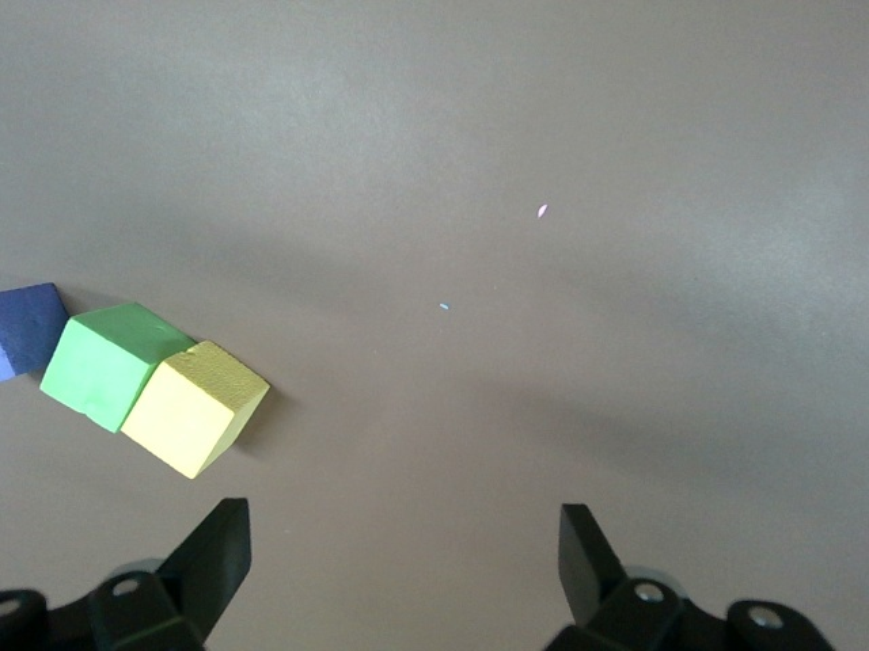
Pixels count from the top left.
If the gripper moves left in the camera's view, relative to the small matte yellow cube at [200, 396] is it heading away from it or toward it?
Toward it.
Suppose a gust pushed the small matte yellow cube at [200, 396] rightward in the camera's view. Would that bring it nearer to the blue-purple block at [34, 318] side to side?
No.
